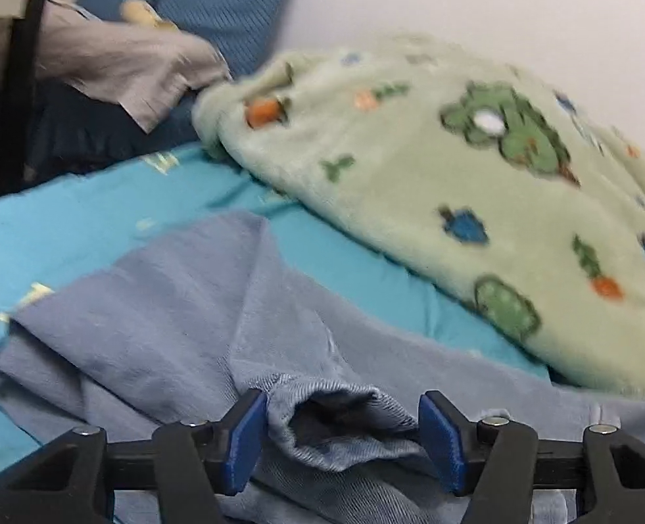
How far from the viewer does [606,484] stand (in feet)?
0.207

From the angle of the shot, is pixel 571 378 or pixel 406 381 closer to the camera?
pixel 406 381

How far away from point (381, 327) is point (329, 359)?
10.2 cm

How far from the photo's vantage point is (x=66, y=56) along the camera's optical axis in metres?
0.792

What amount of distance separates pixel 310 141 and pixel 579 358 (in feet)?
1.254

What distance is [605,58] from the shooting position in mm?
895

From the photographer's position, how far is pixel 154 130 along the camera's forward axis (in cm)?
85.4

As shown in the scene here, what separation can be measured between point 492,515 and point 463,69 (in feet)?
2.305

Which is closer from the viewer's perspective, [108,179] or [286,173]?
[108,179]

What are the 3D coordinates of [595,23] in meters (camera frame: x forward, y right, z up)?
(0.879, 0.598, 0.539)

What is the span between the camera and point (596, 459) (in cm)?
7.3

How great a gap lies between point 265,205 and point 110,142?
0.555m

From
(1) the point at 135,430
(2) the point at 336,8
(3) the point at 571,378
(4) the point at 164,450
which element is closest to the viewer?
(4) the point at 164,450

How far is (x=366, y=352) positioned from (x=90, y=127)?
2.771 ft

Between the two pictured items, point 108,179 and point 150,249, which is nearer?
point 150,249

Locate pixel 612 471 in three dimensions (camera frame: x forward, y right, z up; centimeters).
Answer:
(6.7, 4.9, -3.5)

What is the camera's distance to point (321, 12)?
1.095m

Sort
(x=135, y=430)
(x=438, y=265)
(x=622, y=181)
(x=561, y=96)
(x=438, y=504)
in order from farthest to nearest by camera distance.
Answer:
(x=561, y=96) > (x=622, y=181) > (x=438, y=265) > (x=135, y=430) > (x=438, y=504)

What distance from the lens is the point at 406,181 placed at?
0.526 m

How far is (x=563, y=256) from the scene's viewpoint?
470mm

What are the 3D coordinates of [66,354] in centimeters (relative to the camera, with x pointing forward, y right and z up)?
(19.8, -11.6, -4.0)

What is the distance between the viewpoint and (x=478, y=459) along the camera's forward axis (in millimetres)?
87

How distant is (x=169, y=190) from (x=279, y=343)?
36.4 centimetres
